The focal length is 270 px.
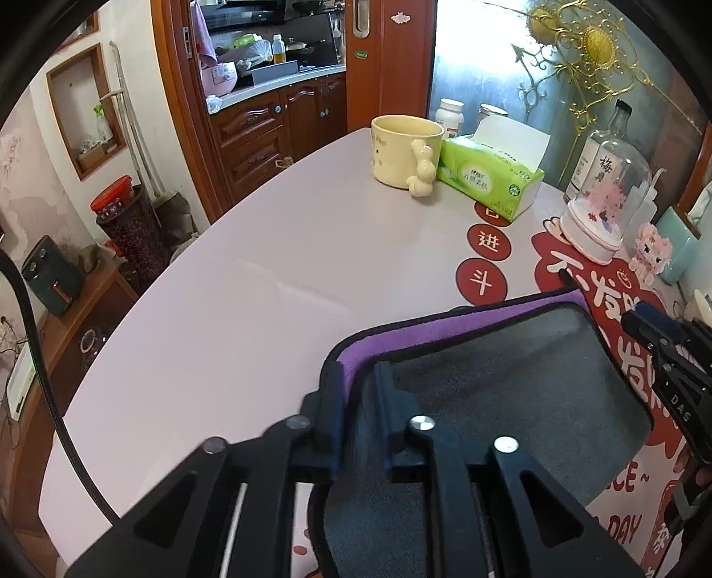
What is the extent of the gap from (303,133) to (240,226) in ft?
4.577

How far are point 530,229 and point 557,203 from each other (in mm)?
143

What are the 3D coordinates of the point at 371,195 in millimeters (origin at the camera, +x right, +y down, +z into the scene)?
(22, -134, 330)

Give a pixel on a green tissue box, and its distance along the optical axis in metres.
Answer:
(490, 178), 0.289 metres

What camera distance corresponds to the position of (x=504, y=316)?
0.707 feet

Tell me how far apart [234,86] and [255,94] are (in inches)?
6.35

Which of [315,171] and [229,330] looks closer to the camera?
[229,330]

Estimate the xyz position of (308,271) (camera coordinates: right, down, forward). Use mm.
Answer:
(-43, -28, 253)

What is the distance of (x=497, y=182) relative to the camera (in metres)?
0.283

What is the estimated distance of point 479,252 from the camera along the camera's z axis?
27.1 cm

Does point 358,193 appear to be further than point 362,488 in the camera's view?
Yes

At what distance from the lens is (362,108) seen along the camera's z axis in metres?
0.502

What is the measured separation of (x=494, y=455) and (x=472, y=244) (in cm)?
25.7

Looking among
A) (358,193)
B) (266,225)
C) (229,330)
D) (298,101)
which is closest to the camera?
(229,330)

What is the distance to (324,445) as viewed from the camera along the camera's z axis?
73mm

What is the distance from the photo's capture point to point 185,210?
108.8cm

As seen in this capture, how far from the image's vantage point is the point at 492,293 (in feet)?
0.781

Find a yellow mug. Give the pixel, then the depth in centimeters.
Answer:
(405, 151), 28.2 centimeters

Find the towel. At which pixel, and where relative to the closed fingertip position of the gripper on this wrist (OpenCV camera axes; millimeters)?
(512, 378), offset (121, 24, 48)

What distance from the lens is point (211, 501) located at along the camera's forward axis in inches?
1.82
